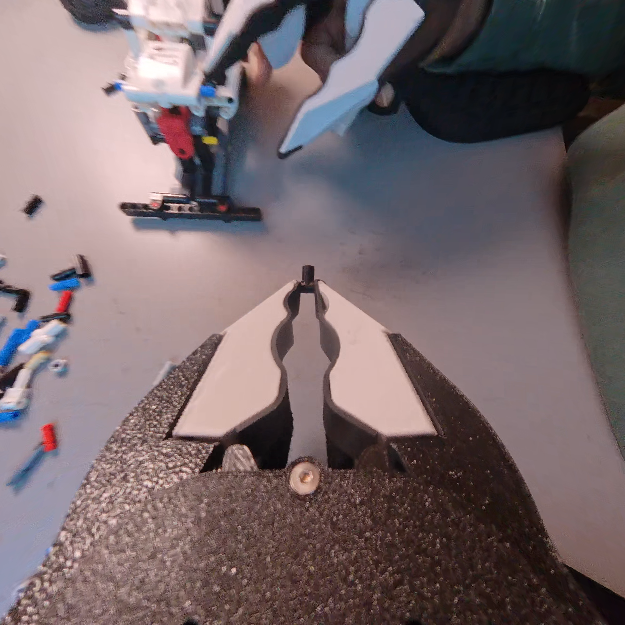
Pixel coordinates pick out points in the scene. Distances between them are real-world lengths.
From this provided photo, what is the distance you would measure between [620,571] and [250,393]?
254 mm

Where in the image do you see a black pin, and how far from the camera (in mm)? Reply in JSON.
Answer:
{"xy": [307, 274], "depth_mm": 149}

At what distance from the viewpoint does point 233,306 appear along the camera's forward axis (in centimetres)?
18.9

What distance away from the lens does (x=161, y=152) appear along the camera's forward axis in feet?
0.729

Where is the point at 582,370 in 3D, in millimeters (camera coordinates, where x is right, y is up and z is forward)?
(197, -42, 191)

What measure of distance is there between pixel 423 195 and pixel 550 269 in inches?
4.69

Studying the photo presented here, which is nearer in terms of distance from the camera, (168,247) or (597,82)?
(168,247)

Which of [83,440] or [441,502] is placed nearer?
[441,502]

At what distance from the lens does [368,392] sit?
75mm

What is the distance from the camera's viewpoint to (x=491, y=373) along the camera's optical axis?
18.7cm

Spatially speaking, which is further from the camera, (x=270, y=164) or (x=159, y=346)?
(x=270, y=164)

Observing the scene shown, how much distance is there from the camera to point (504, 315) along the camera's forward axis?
7.88 inches

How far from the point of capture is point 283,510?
0.047m

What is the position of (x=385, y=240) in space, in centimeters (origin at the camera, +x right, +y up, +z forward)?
(5.9, 5.8, 21.3)

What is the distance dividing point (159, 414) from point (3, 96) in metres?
0.350

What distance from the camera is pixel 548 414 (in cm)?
18.1

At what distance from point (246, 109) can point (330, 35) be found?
9.4 cm

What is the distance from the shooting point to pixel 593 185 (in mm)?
207
